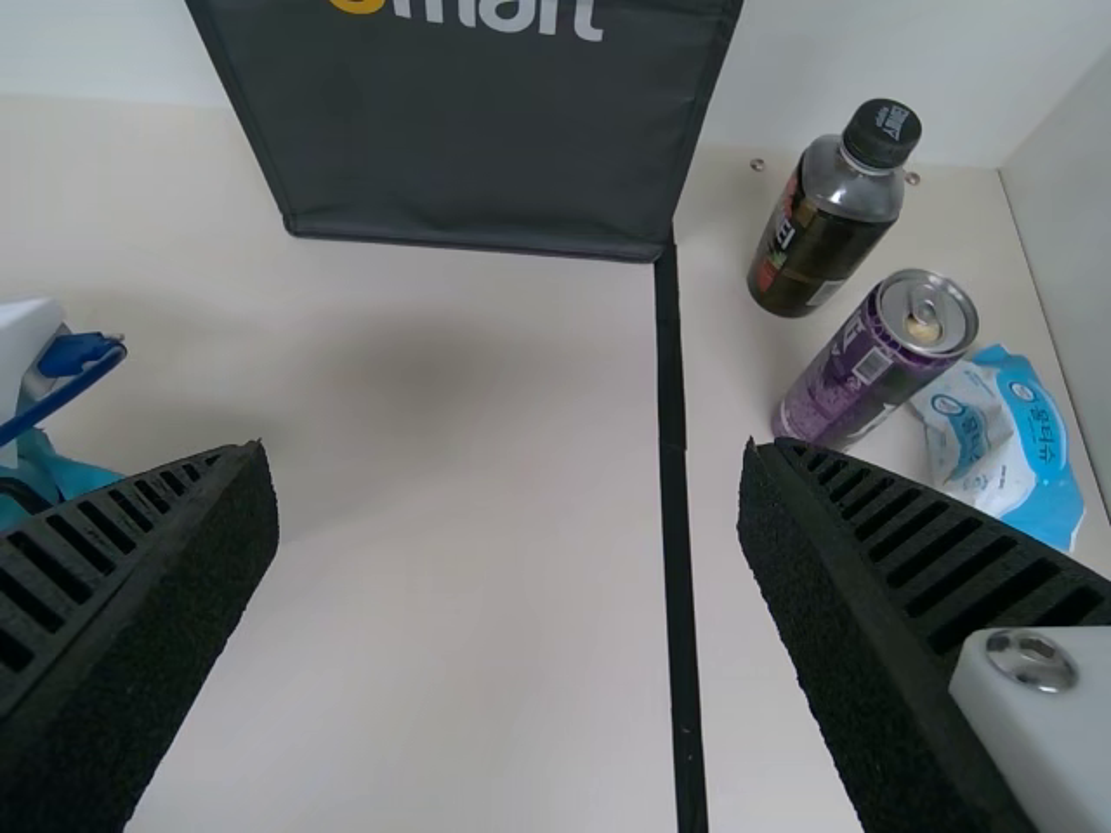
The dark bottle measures 7 cm across.
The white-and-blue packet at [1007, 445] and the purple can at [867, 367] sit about 13 cm from each other.
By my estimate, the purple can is 37 cm from the camera.
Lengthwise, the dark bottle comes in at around 17 cm.
